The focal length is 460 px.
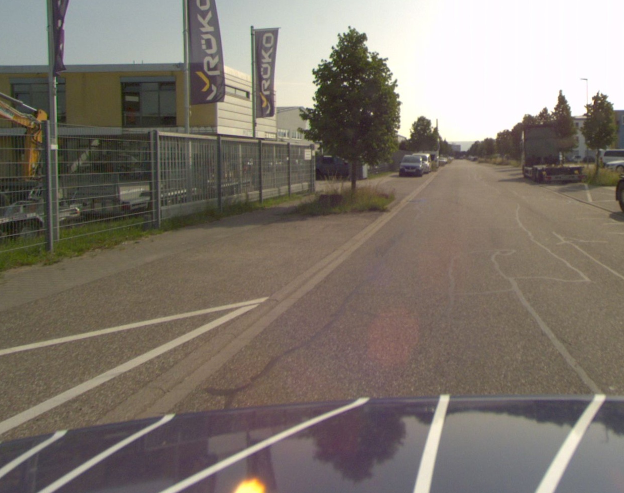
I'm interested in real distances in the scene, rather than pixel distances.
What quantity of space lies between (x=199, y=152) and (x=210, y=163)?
59cm

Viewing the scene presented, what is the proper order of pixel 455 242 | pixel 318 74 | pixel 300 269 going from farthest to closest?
pixel 318 74, pixel 455 242, pixel 300 269

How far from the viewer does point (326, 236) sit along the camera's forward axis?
1041 cm

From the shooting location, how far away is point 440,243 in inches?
357

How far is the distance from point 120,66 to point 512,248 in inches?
1287

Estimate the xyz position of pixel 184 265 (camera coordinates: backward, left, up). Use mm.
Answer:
(-8116, 1834, -241)

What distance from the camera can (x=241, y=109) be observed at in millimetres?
35477

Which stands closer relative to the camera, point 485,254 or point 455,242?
point 485,254

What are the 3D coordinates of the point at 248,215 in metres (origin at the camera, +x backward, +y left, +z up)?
(-14.09, 1.63, 0.91)

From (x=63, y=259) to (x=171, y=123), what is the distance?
30.7 m

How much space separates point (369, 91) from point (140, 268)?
28.6 feet

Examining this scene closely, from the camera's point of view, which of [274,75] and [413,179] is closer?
[274,75]

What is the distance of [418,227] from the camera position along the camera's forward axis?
37.2 ft

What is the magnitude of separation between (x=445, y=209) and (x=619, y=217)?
5.43 metres

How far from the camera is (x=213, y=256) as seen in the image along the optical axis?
869cm

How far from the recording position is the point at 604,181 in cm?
2047

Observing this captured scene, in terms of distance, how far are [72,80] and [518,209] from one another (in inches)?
1274

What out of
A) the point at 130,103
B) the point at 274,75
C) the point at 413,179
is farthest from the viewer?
the point at 130,103

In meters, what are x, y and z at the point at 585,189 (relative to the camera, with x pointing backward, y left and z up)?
(-19.59, -13.02, 2.44)

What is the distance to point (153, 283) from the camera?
7147mm

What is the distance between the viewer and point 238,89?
115ft

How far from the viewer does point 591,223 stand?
10.5 metres

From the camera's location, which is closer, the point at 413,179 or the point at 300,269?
the point at 300,269
